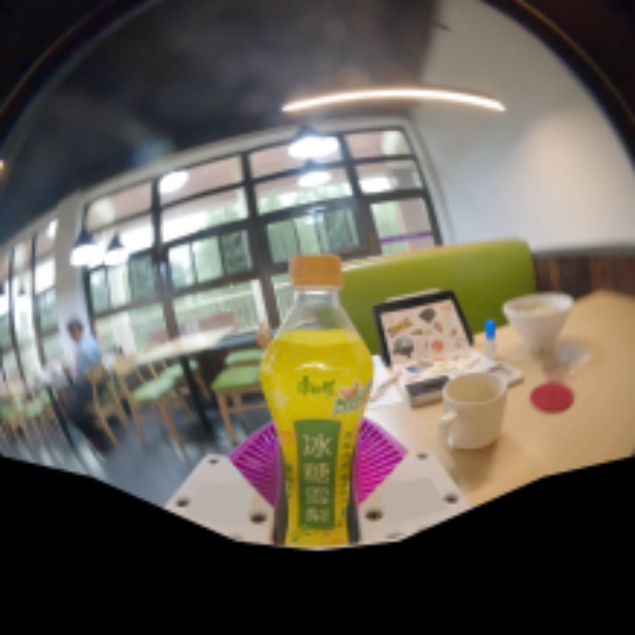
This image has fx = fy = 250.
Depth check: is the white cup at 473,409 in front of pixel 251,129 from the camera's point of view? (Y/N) Y.
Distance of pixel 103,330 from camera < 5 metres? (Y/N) Y.
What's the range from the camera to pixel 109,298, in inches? It's roughly 103.1 inches from the lens.
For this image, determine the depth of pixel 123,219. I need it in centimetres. 259.1 centimetres, roughly.
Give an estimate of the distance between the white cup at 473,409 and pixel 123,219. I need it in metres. ~4.040 metres
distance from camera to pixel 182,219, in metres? It's about 2.823 metres away.
